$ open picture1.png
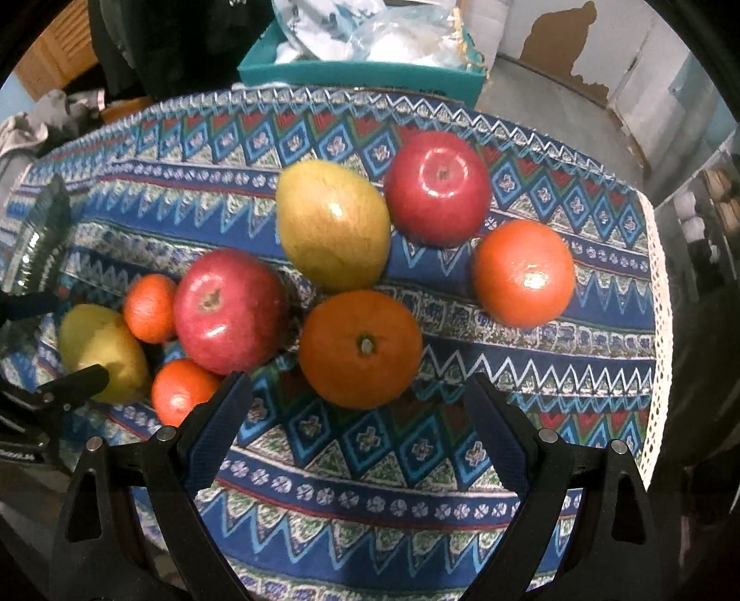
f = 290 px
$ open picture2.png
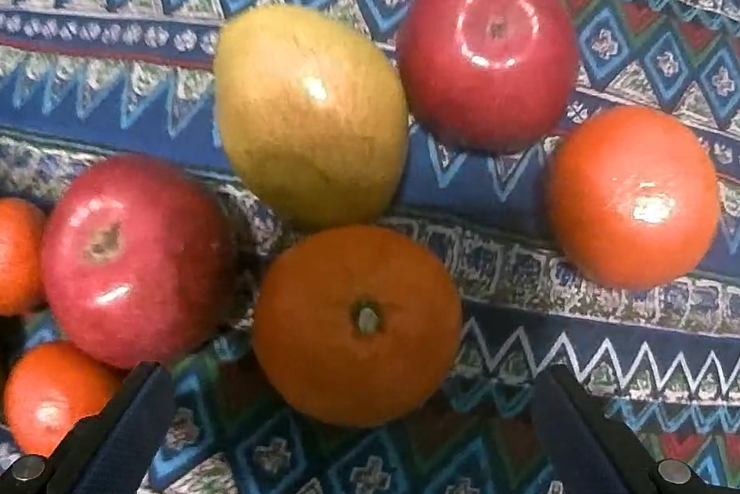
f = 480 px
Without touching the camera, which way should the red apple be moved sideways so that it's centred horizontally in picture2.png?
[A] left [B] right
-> [B]
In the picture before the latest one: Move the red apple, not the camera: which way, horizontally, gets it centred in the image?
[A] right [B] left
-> [A]
